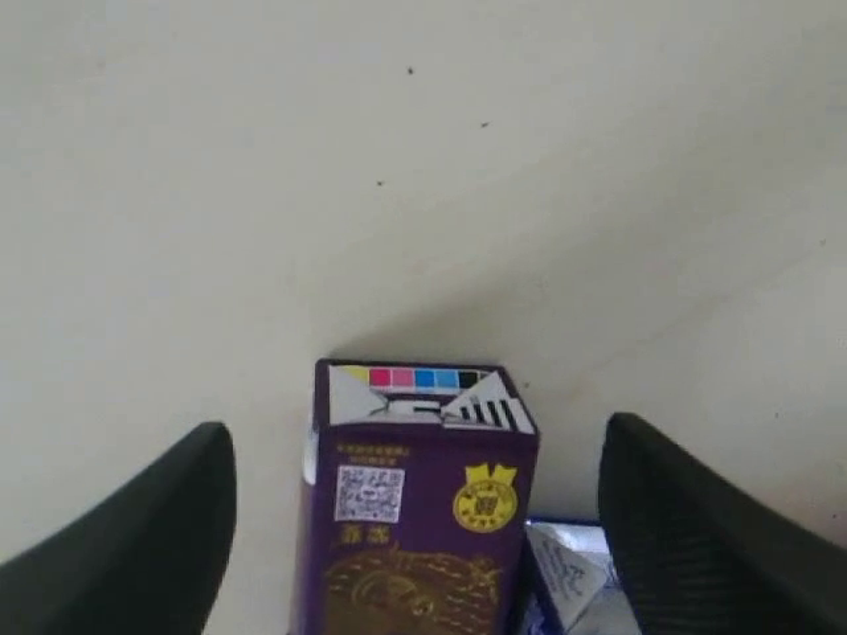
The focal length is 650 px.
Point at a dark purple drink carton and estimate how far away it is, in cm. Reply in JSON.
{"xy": [417, 517], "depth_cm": 14.1}
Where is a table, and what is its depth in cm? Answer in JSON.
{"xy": [399, 173], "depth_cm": 14.8}
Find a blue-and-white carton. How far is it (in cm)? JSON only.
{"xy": [569, 582], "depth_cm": 15.9}
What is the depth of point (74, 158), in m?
0.139
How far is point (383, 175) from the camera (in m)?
0.148
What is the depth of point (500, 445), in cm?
13.7
